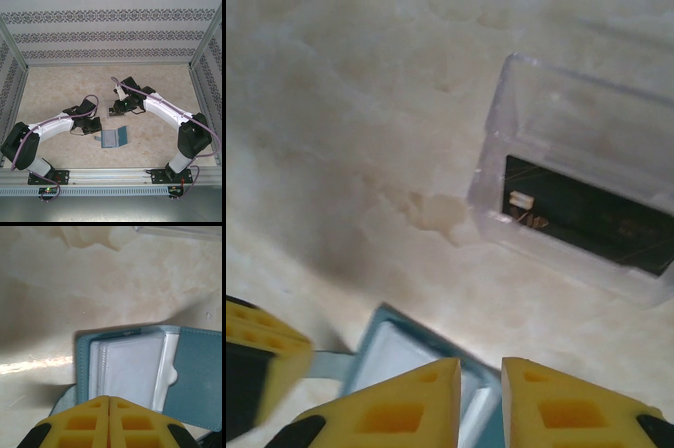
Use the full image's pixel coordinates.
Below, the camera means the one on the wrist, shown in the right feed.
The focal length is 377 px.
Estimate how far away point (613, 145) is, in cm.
20.1
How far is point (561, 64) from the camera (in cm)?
20.8
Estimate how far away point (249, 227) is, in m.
0.276
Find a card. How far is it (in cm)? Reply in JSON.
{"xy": [594, 215], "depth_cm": 17.0}
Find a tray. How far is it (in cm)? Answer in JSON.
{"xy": [632, 115], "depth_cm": 19.8}
